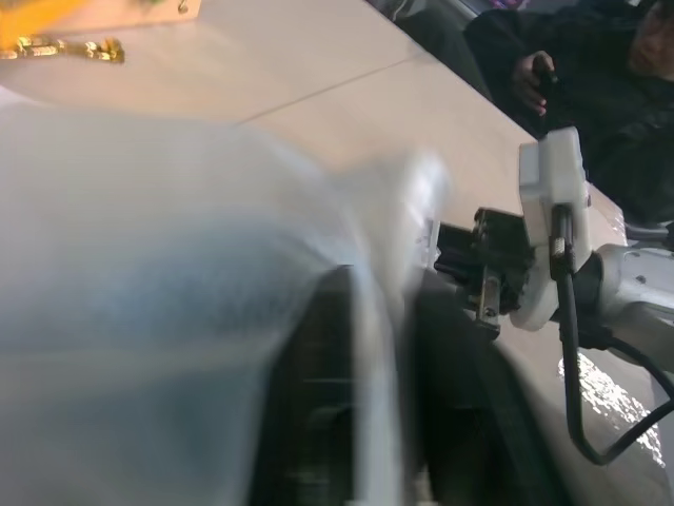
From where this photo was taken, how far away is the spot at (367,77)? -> approximately 46.2 cm
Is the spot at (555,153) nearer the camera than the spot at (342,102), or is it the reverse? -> the spot at (555,153)
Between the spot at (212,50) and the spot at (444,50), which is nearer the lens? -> the spot at (212,50)
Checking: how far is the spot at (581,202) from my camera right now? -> approximately 17.2 cm
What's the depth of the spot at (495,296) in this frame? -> approximately 20.5 cm
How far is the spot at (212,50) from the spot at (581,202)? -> approximately 31.6 cm
